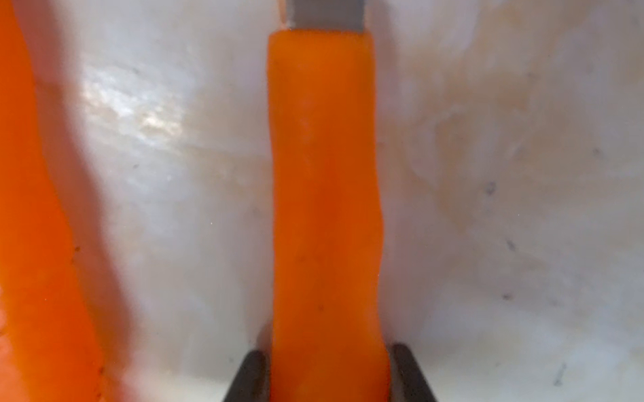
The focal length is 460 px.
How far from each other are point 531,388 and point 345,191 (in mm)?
66

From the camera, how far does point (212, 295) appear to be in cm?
9.4

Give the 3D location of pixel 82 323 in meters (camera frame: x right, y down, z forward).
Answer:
(-0.045, 0.020, 0.091)

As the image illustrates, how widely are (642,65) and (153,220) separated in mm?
89

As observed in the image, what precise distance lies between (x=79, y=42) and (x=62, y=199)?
2.8cm

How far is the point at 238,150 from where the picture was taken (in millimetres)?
80

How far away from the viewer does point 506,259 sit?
0.298 ft

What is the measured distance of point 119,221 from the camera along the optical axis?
8.6 centimetres

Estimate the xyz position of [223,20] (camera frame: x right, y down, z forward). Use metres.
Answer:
(-0.015, -0.027, 0.069)

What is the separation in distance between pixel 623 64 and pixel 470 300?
1.96 inches

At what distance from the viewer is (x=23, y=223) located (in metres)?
0.078

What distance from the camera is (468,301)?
9.5cm

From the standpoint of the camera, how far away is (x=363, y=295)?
0.083 meters

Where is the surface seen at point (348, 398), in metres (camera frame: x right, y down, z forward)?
(0.005, 0.031, 0.086)

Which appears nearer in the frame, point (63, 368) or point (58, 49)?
point (58, 49)

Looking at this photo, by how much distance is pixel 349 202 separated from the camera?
0.075 metres

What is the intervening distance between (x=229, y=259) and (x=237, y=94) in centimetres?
3.1

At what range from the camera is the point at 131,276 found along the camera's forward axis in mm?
92

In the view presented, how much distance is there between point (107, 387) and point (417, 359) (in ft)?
0.215
